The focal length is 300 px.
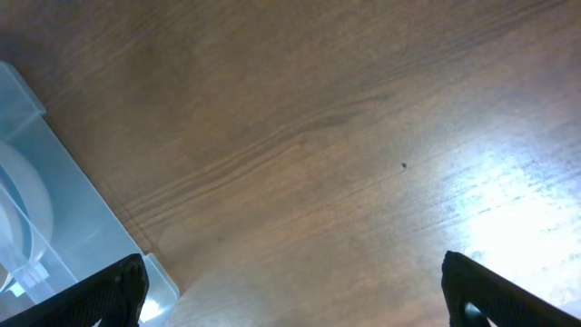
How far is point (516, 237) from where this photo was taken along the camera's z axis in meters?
0.305

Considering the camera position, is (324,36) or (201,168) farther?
(201,168)

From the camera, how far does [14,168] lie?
325 mm

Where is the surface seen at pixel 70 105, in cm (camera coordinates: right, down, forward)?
(-24.9, -6.5, 33.4)

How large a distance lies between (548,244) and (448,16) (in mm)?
254

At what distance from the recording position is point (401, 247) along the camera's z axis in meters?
0.323

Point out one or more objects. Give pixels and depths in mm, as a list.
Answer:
- container (54, 209): 364 mm

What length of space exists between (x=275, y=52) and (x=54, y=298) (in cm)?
27.0

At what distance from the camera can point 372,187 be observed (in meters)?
0.312

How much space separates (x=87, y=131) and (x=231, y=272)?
0.236 metres

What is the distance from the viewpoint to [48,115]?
1.116 feet

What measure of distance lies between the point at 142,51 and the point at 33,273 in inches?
13.28

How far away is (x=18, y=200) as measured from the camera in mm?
303

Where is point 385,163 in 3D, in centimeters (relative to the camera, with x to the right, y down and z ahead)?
(10.1, 0.0, 30.5)

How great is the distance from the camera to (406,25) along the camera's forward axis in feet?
0.900

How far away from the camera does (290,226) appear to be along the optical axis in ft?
1.094

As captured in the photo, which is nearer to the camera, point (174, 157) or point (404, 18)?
point (404, 18)
